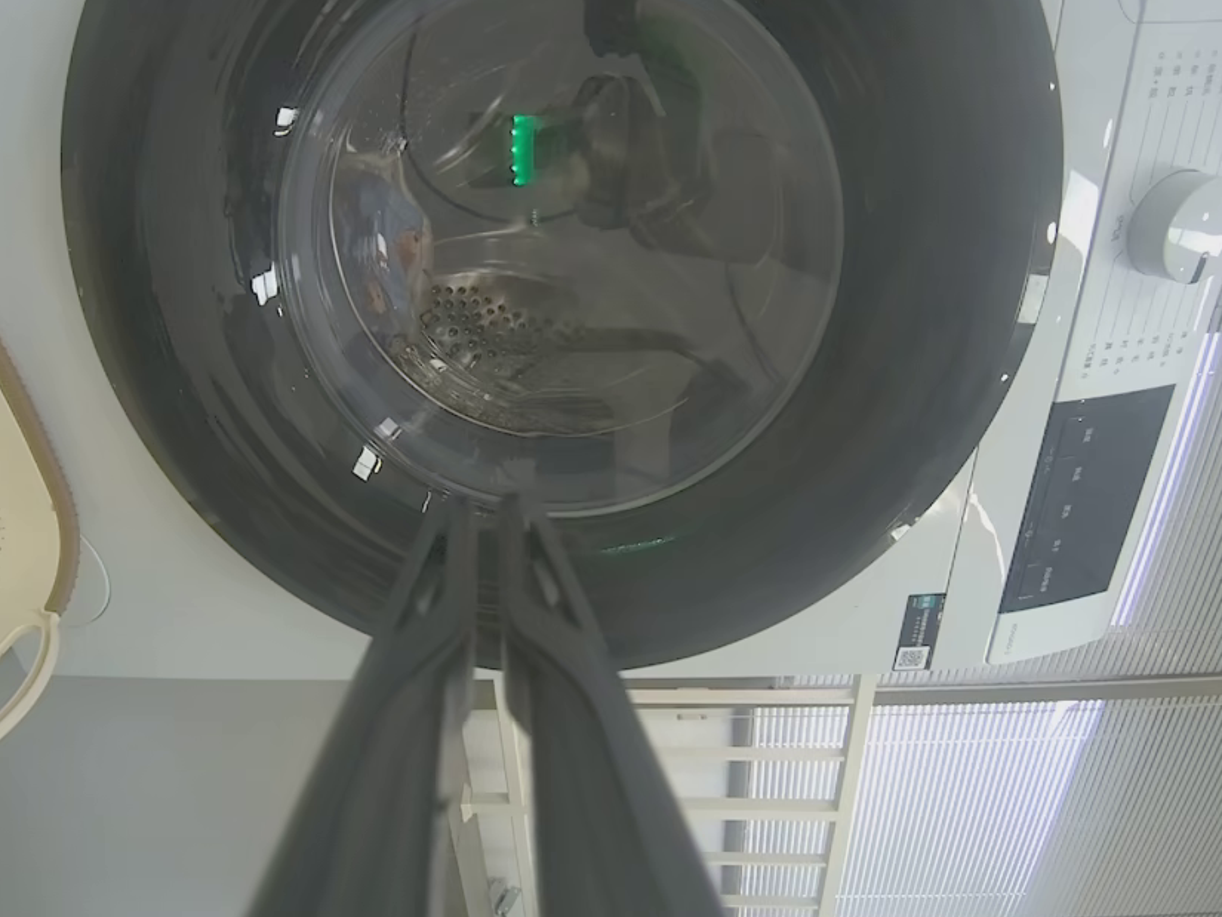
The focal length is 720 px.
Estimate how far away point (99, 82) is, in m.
0.337
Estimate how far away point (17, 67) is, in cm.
36.6
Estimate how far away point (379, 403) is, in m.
0.444
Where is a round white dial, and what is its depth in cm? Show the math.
Pixel: (1194, 206)
Edge pixels: (1171, 278), (1206, 173)
Size in the image = √((1206 - 1171)² + (278 - 173)²) = 111 px
True size ≈ 5.5 cm
Distance from the camera = focal length × true size / size in the image = 720 × 5.5 / 111 = 35.7 cm
